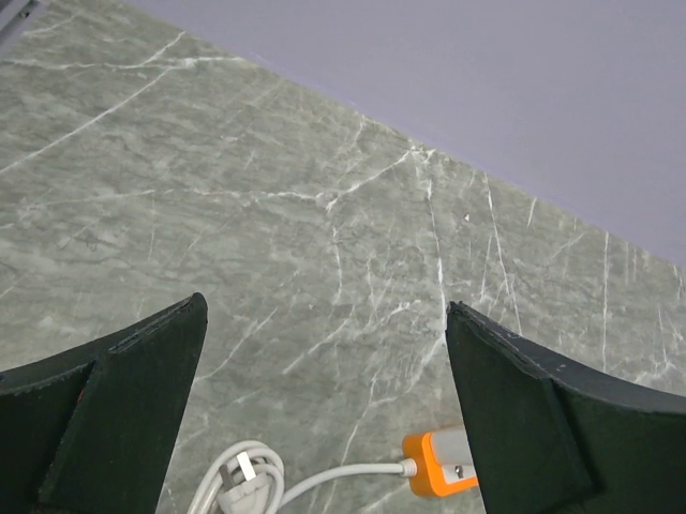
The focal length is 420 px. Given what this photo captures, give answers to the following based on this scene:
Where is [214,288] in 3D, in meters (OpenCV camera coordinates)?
(-0.108, 0.025, 0.359)

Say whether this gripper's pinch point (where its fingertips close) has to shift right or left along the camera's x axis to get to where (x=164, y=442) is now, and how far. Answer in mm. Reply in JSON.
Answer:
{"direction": "left", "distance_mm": 44}

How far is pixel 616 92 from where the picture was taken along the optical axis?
46.4 centimetres

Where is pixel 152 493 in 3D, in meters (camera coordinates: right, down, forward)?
(-0.050, 0.062, 0.110)

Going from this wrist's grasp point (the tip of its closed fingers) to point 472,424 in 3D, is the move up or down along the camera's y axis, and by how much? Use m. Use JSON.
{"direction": "down", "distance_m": 0.029}

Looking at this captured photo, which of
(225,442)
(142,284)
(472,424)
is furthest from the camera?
(142,284)

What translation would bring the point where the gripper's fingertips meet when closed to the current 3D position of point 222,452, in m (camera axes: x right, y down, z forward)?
(-0.082, 0.124, 0.158)

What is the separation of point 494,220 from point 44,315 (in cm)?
49.5

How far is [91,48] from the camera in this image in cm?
40.6

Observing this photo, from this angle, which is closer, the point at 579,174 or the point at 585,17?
the point at 585,17

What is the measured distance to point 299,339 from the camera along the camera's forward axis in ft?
1.219

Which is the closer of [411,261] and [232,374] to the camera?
[232,374]

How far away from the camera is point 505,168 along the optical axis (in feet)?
1.914

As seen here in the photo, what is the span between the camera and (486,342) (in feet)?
0.350

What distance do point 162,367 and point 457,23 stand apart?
17.55 inches

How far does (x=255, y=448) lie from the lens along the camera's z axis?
0.310 meters

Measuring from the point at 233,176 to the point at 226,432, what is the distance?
0.771 ft

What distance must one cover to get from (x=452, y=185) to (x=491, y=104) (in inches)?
4.20

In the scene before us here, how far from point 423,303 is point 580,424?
38.5cm

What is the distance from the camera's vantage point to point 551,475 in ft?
0.243

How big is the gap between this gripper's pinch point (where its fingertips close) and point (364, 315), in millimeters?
265

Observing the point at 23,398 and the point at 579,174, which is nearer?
the point at 23,398

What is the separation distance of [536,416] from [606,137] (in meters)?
0.556

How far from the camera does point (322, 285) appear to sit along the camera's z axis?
1.325 ft

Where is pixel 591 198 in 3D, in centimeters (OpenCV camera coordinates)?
(36.5, -9.0, 60.9)

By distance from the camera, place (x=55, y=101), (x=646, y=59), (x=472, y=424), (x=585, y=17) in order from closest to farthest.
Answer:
(x=472, y=424) < (x=55, y=101) < (x=585, y=17) < (x=646, y=59)

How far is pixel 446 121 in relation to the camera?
531 mm
